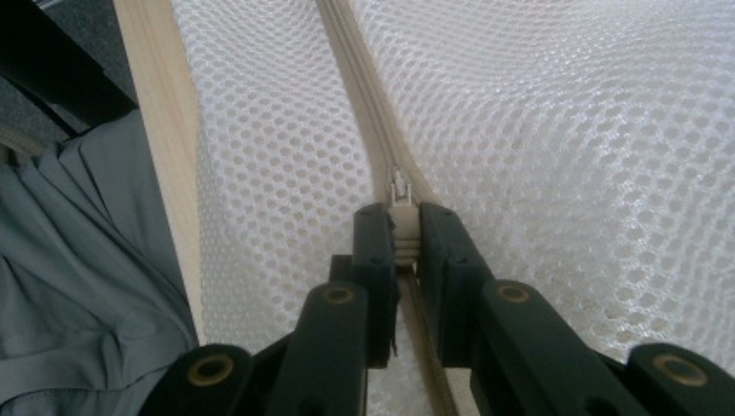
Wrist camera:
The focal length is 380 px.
point [614, 269] depth from viewpoint (centimetres): 11.3
point [474, 283] depth value (centimetres): 7.2
nearer of point [621, 304] and point [32, 193]: point [621, 304]
point [387, 122] distance to camera (centimetres): 11.0
